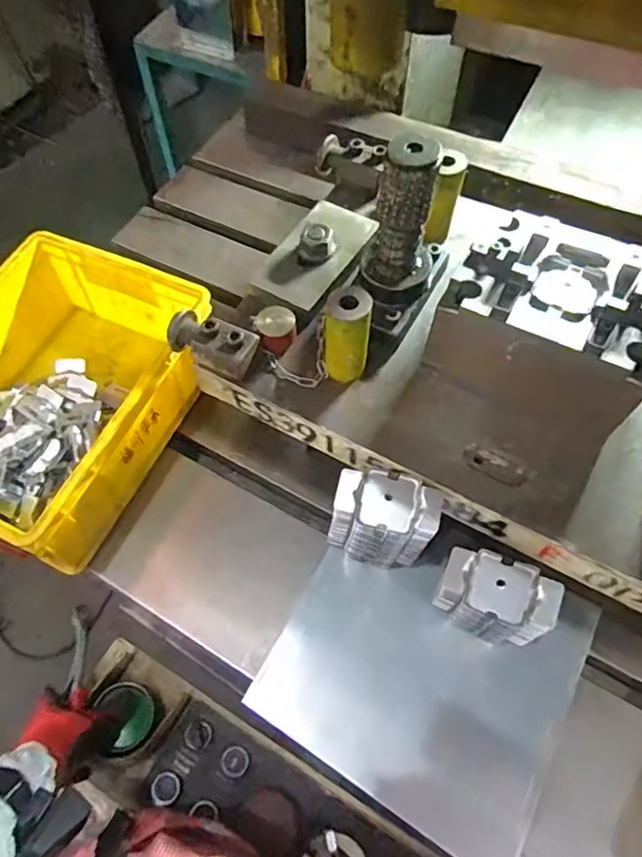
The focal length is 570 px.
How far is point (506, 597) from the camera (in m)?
0.51
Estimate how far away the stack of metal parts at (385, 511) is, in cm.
55.9
